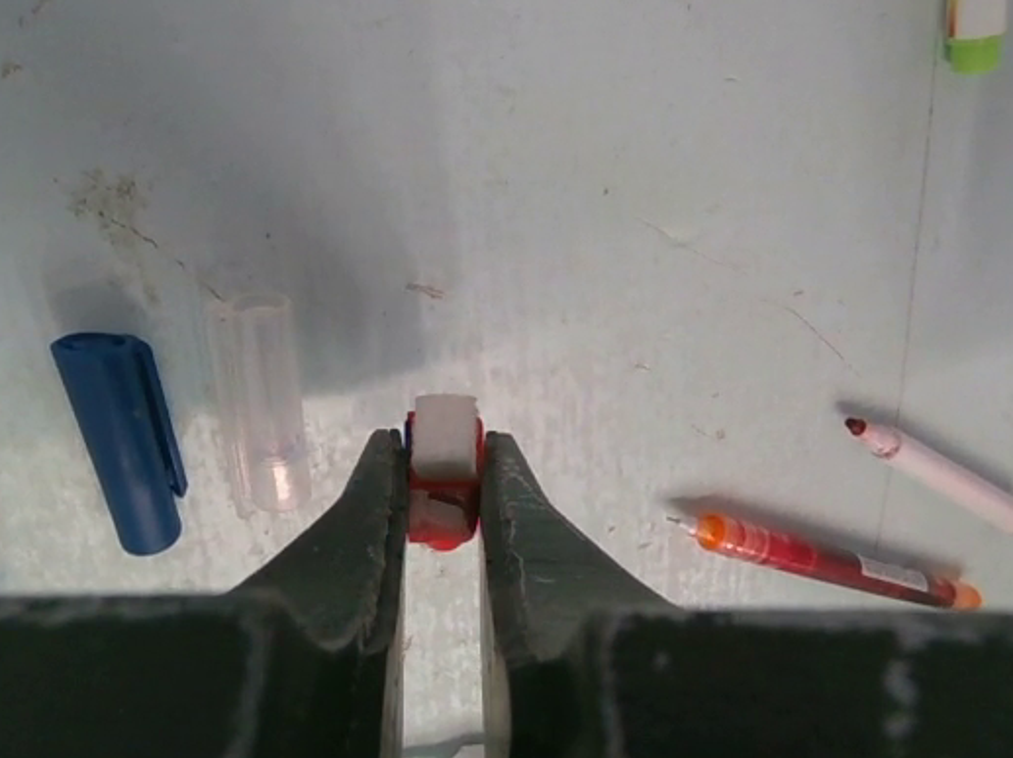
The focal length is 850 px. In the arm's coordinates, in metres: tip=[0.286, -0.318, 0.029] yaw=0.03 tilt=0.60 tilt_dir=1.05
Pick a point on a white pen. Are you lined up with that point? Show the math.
White pen: at (996, 506)
Where the gripper would land if lowered straight down: (414, 402)
Offset right in the picture ≈ 0.165 m
Offset up in the picture ≈ -0.056 m
Picture right, in the arm's axes = (cos(yaw), sin(yaw)) = (cos(0.03), sin(0.03)) = (1.000, 0.030)
Picture up, in the arm's axes = (-sin(yaw), cos(yaw)) = (-0.030, 1.000)
Move = offset right · picture right + offset up · picture up = 0.165 · (1.000, 0.030) + (-0.056) · (-0.030, 1.000) = (0.167, -0.051) m
New position = tip + move = (0.286, -0.318) + (0.167, -0.051) = (0.453, -0.369) m
Distance to move = √(0.167² + (-0.051)²) = 0.175 m
Lined up (within 0.02 m)? 0.175 ≥ 0.02, so no
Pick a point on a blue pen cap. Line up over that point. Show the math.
Blue pen cap: at (106, 363)
Where the gripper would land if lowered straight down: (414, 402)
Offset right in the picture ≈ -0.054 m
Offset up in the picture ≈ 0.020 m
Picture right, in the arm's axes = (cos(yaw), sin(yaw)) = (cos(0.03), sin(0.03)) = (1.000, 0.030)
Picture up, in the arm's axes = (-sin(yaw), cos(yaw)) = (-0.030, 1.000)
Move = offset right · picture right + offset up · picture up = -0.054 · (1.000, 0.030) + 0.020 · (-0.030, 1.000) = (-0.055, 0.018) m
New position = tip + move = (0.286, -0.318) + (-0.055, 0.018) = (0.231, -0.300) m
Distance to move = √((-0.055)² + 0.018²) = 0.058 m
Lined up before the move (within 0.02 m)? 0.058 ≥ 0.02, so no
